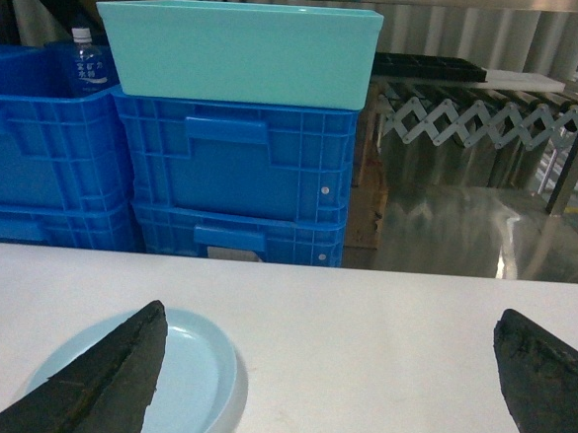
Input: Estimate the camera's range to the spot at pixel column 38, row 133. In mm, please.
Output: 502 mm
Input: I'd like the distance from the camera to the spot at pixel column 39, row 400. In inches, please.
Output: 2.6 in
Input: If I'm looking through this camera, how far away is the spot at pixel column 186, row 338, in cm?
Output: 42.4 cm
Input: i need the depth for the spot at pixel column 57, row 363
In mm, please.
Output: 388 mm
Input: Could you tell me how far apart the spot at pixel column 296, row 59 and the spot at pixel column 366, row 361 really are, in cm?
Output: 33.9 cm
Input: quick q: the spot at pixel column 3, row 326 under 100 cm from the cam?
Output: yep
